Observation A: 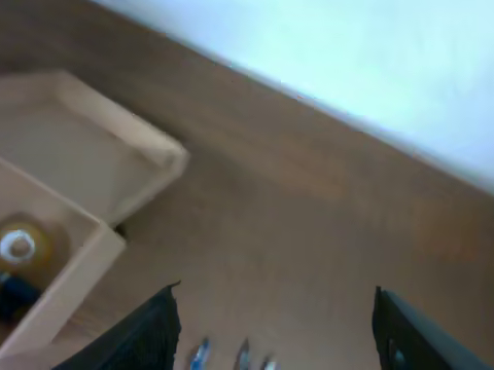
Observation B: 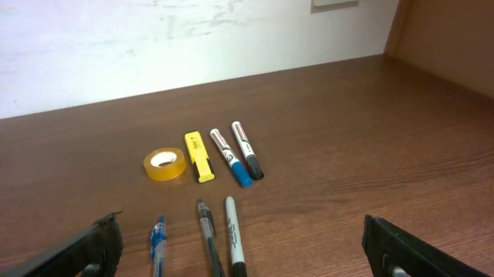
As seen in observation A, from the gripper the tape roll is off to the left.
